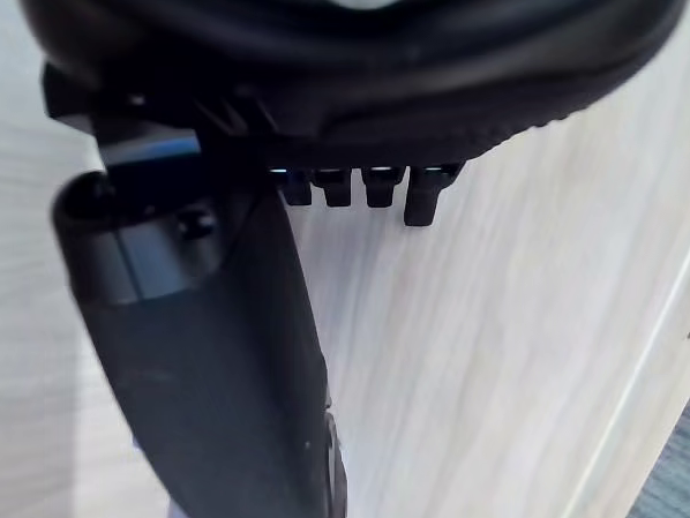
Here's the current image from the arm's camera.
closer to camera (the spot at pixel column 242, row 497 vs the spot at pixel column 435, row 234) - the spot at pixel column 242, row 497
viewer distance to the spot at pixel column 324, row 154 - 7 centimetres
the spot at pixel column 435, row 234 / the spot at pixel column 606, row 128 distance - 7 centimetres
larger camera distance the spot at pixel column 233, row 451 or the spot at pixel column 606, row 128 - the spot at pixel column 606, row 128
range to the spot at pixel column 331, row 423 - 9 centimetres
the spot at pixel column 590, row 492 distance from viewpoint - 14 centimetres
